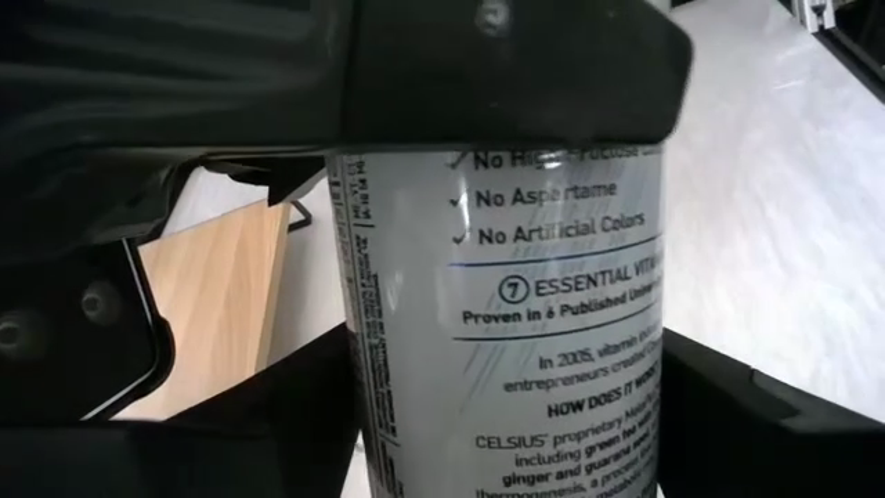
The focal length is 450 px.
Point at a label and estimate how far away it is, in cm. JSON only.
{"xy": [502, 246], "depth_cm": 5.8}
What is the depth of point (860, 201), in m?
0.286
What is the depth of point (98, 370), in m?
0.092
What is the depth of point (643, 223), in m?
0.064
